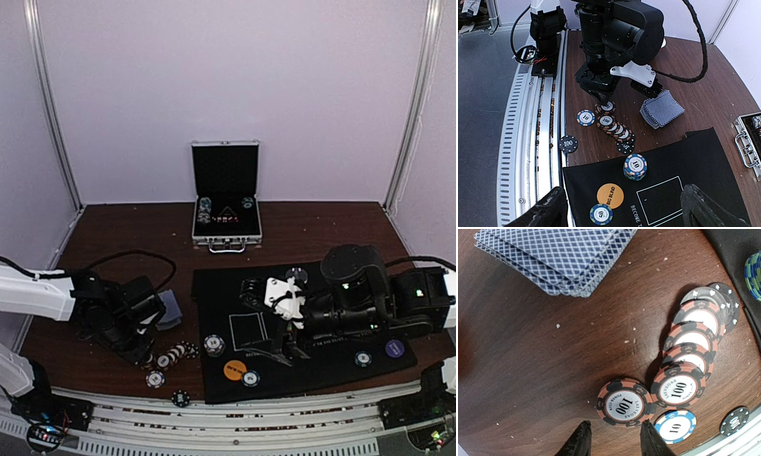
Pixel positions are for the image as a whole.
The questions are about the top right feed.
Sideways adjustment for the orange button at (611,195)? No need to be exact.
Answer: Left by 21 millimeters
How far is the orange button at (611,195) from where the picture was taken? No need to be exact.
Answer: 279 millimeters
